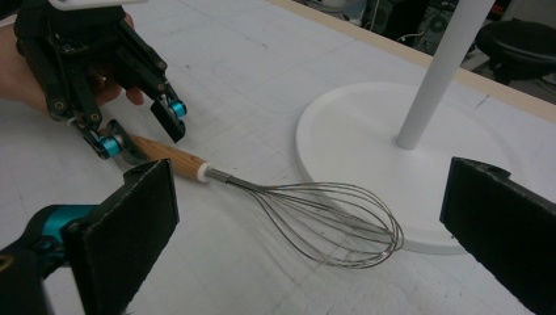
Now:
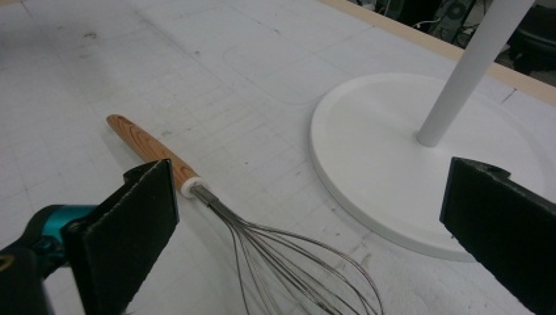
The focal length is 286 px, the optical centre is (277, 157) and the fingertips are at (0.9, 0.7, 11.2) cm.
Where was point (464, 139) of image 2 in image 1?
[441, 142]
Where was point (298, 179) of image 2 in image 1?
[284, 182]
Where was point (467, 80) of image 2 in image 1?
[437, 86]
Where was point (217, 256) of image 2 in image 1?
[212, 252]
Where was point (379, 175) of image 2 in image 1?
[361, 177]
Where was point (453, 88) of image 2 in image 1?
[425, 93]
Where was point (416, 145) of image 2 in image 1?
[395, 148]
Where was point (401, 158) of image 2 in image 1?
[382, 160]
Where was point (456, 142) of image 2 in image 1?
[434, 144]
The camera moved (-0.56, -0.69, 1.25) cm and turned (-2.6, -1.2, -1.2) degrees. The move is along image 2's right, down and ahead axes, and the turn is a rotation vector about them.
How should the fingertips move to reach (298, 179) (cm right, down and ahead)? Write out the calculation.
In image 1: (284, 182)
Lens distortion: small, but the shift is too small to rely on once the turn is undone
Depth by eye ≈ 23.1 cm
Right of the camera = (x − centre x) × depth ÷ focal length = (298 − 277) × 23.1 ÷ 286 = 1.7 cm
Down from the camera = (y − centre y) × depth ÷ focal length = (179 − 157) × 23.1 ÷ 286 = 1.8 cm
Offset = (right, down, depth) − fingertips = (1.7, 1.8, 23.1) − (0.9, 0.7, 11.2) = (0.8, 1.1, 11.9) cm
Between the fingers? no
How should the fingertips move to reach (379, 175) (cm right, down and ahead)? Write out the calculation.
In image 1: (361, 177)
Lens distortion: small
With the camera's turn undone = (361, 177) rotated by (2.6, 1.2, 1.2) degrees = (367, 166)
Parallax in x = 367 − 379 = -12 px
Pixels from centre = 367 − 277 = 90 px
Depth = (focal length × move right − pixels from centre × move ahead) ÷ parallax = (286 × (-0.56) − 90 × 1.25) ÷ (-12) = (-160.16 − 112.5) ÷ (-12) = -272.66 ÷ (-12) = 22.7 cm
Right of the camera = (x − centre x) × depth ÷ focal length = (379 − 277) × 22.7 ÷ 286 = 8.1 cm
Down from the camera = (y − centre y) × depth ÷ focal length = (175 − 157) × 22.7 ÷ 286 = 1.4 cm
Offset = (right, down, depth) − fingertips = (8.1, 1.4, 22.7) − (0.9, 0.7, 11.2) = (7.2, 0.7, 11.5) cm
Between the fingers? no
